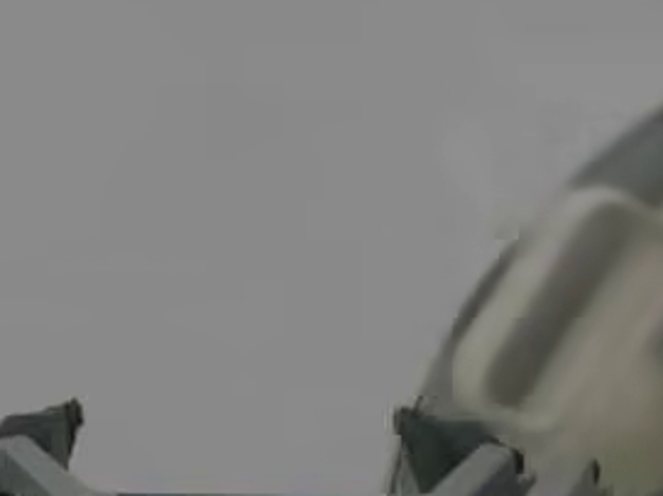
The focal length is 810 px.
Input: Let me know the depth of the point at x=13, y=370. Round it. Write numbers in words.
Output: Fifty-four centimetres
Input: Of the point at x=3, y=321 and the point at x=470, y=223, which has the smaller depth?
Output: The point at x=3, y=321
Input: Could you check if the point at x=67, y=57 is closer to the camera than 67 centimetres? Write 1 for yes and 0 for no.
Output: 1
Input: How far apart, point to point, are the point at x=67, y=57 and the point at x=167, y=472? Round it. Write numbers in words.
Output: Thirty-one centimetres
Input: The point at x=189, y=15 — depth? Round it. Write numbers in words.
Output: Fifty-five centimetres
